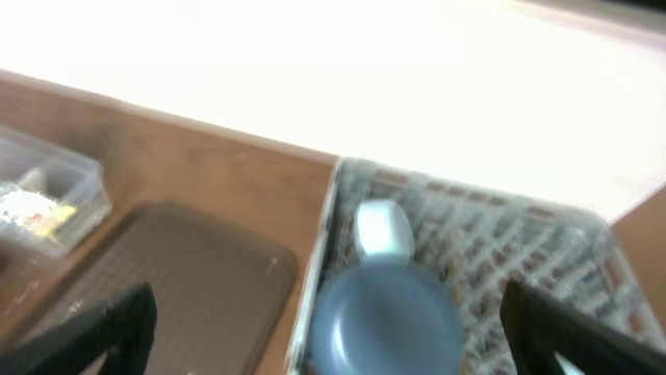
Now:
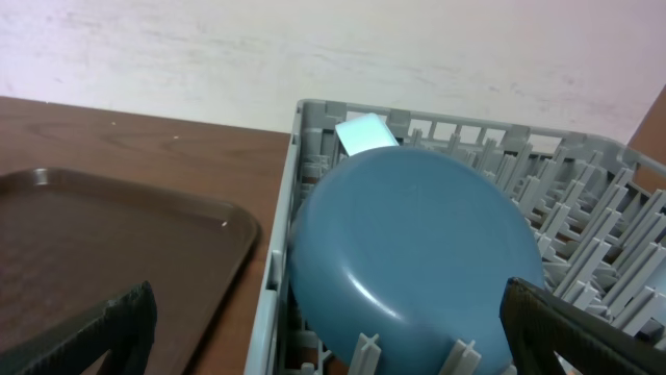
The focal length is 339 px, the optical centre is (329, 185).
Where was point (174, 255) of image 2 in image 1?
[242, 287]
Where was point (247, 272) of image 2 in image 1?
[287, 304]
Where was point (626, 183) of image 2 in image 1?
[597, 263]
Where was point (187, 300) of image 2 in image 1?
[250, 324]
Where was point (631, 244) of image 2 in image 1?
hidden
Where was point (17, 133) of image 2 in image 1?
[130, 149]
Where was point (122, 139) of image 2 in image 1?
[202, 158]
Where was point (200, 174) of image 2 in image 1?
[258, 204]
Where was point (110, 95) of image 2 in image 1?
[191, 108]
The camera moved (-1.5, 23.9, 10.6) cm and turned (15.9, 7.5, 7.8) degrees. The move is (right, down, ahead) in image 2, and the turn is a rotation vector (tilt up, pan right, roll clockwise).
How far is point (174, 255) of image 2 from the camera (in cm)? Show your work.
Same point in image 1: (242, 287)
Lens distortion: small
Corrected for the turn = (242, 287) rotated by (-15.9, -7.5, -7.8) degrees = (201, 427)
Shift in y = 427 − 255 = 172 px
Pixels from centre = 427 − 185 = 242 px
Depth = (focal length × move down − pixels from centre × move ahead) / shift = (339 × 23.9 − 242 × 10.6) / 172 = (8102.1 − 2565.2) / 172 = 5536.9 / 172 = 32.2 cm
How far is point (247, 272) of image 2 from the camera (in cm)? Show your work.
Same point in image 1: (287, 304)
Lens distortion: small
Corrected for the turn = (287, 304) rotated by (-15.9, -7.5, -7.8) degrees = (257, 438)
Shift in y = 438 − 272 = 166 px
Pixels from centre = 438 − 185 = 253 px
Depth = (focal length × move down − pixels from centre × move ahead) / shift = (339 × 23.9 − 253 × 10.6) / 166 = (8102.1 − 2681.8) / 166 = 5420.3 / 166 = 32.7 cm
